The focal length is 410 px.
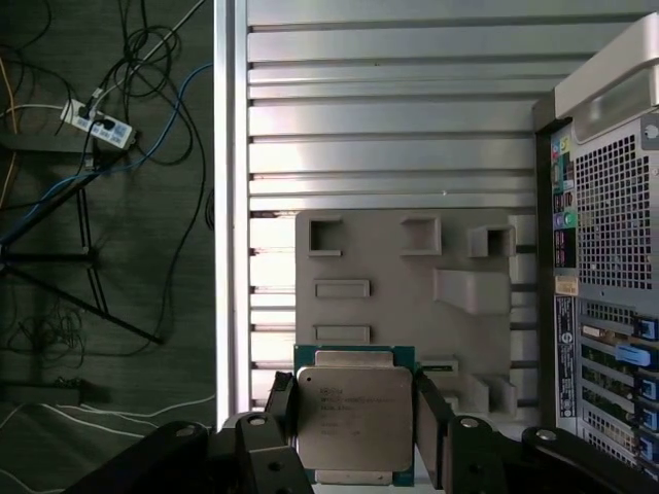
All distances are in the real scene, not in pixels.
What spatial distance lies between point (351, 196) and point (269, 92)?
0.467 feet

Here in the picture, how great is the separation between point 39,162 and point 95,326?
1.834ft

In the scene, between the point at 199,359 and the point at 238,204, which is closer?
the point at 238,204

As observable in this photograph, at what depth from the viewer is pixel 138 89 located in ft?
4.298

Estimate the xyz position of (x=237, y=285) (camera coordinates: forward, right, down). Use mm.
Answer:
(435, -96, 33)

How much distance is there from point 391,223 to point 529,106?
0.189 meters

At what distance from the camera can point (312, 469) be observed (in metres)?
0.149

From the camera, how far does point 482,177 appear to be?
423mm

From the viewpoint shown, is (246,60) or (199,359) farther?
(199,359)

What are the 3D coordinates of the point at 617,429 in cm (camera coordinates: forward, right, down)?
(33.8, 24.3, 14.7)

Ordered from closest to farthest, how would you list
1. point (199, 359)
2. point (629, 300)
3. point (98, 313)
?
point (629, 300), point (98, 313), point (199, 359)

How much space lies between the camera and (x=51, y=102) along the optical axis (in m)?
1.320

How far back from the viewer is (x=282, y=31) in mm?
437

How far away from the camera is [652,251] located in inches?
10.71

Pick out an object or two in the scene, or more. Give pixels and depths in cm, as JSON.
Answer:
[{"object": "cpu", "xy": [352, 418], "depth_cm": 14.8}]

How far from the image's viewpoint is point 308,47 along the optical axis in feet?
1.422

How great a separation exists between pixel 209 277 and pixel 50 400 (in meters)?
0.629

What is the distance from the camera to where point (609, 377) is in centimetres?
34.3
